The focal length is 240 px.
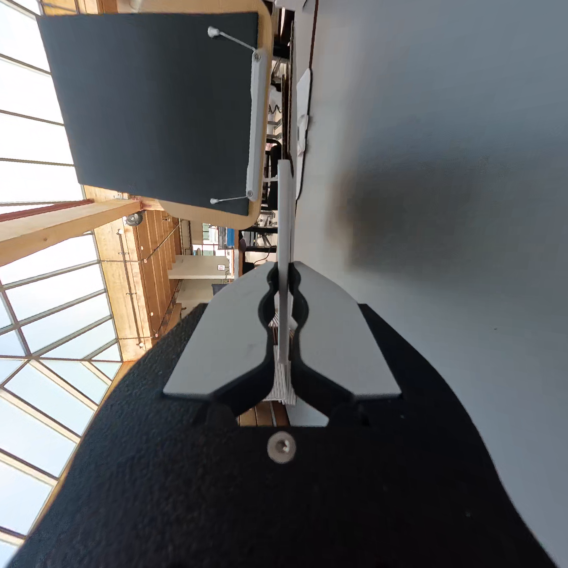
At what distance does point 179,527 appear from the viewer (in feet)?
0.129

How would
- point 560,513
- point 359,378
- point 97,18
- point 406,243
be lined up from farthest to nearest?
1. point 97,18
2. point 406,243
3. point 560,513
4. point 359,378

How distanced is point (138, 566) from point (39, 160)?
7.301 meters

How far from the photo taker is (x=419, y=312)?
0.618 ft

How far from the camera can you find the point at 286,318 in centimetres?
13.1

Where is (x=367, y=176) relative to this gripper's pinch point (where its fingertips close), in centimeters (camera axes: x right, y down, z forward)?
(9.1, -10.5, 11.5)

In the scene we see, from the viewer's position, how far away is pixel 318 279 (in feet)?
0.356

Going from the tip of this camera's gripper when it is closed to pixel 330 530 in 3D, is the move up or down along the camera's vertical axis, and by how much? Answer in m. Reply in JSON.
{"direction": "down", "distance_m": 0.051}

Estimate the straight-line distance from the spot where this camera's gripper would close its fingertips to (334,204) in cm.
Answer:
23.1

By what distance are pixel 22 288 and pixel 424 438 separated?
715.0 cm

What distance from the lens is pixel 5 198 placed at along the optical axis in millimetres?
4437

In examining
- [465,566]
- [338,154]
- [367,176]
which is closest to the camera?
[465,566]

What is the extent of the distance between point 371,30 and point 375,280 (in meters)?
0.263

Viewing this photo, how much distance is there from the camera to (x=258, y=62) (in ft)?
1.148

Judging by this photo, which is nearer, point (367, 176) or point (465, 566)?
point (465, 566)

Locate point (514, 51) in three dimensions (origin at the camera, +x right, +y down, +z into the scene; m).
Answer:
(0.122, -0.123, 0.126)

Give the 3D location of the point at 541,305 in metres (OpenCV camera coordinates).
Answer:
(0.124, 0.010, 0.115)

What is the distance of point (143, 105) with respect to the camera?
1.448ft

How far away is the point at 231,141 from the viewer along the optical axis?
421 millimetres

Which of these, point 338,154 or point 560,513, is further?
point 338,154

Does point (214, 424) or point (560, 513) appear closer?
point (214, 424)

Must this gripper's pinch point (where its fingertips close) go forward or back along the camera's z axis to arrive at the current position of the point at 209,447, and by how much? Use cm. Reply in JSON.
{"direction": "back", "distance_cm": 9.4}

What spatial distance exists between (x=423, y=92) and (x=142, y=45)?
0.480m

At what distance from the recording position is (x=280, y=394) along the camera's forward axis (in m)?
0.468

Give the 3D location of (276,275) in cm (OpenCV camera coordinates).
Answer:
(-0.4, -0.4, 11.9)

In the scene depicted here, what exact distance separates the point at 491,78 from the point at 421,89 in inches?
2.39

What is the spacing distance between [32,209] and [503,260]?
5.764 m
